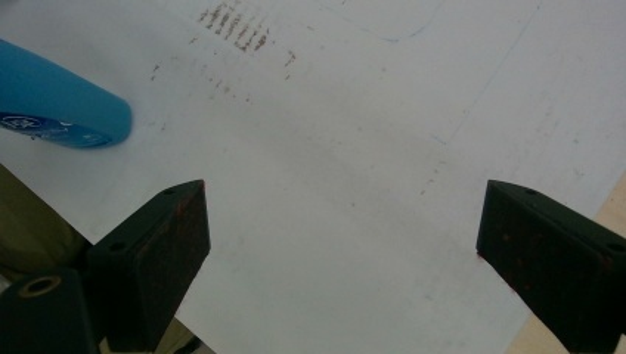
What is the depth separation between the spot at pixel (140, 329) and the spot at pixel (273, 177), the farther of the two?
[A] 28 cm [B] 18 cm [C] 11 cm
A
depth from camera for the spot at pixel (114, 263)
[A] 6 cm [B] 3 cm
A
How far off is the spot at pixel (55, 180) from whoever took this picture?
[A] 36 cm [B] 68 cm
A
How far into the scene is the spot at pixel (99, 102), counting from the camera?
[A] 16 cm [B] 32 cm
B
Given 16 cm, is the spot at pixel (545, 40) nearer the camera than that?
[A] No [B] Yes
A
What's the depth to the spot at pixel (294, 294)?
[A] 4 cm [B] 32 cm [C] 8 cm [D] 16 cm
B
